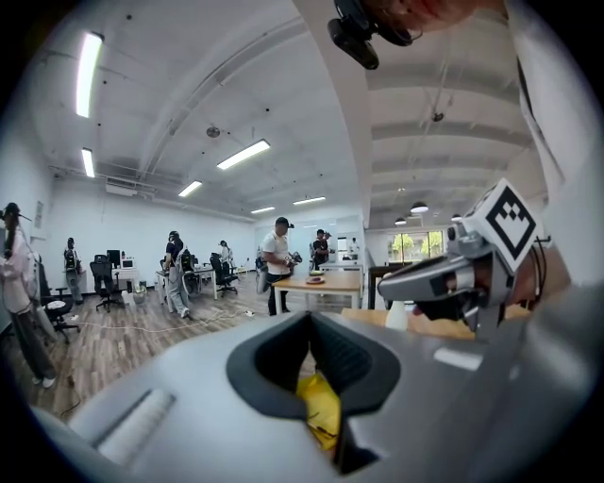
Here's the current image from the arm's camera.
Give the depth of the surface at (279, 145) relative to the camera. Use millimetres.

2957 mm

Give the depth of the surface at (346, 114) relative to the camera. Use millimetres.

824 mm

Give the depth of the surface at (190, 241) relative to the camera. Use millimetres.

4079 mm

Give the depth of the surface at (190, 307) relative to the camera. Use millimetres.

2308 mm

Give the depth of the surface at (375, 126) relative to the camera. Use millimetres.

2298 mm

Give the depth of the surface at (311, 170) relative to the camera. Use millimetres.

4098 mm

